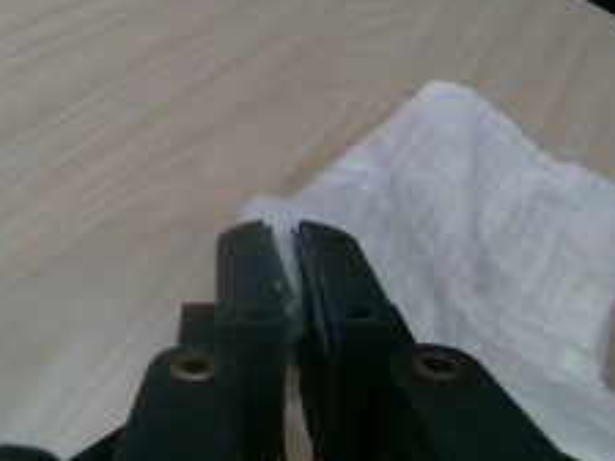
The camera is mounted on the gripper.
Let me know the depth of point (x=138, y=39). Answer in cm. 29.5 centimeters
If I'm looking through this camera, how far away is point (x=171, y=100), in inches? 10.8 inches
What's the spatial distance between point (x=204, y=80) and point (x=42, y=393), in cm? 17.5 centimeters
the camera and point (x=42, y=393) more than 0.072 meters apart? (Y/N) Y
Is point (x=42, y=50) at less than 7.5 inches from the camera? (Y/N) N
